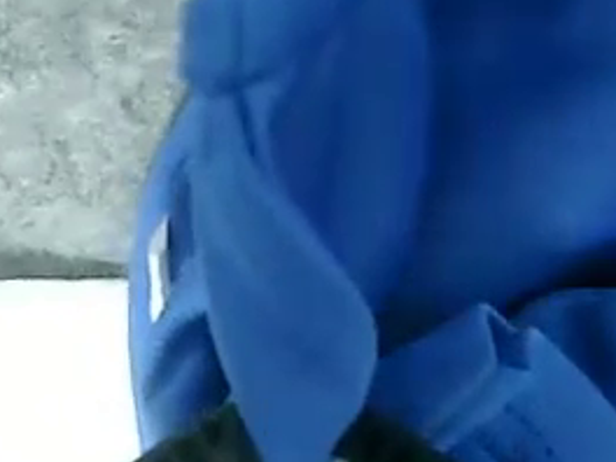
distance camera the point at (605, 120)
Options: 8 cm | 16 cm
16 cm
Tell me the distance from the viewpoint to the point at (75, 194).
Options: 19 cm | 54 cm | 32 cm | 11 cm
19 cm
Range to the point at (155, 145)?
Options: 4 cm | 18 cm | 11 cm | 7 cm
18 cm
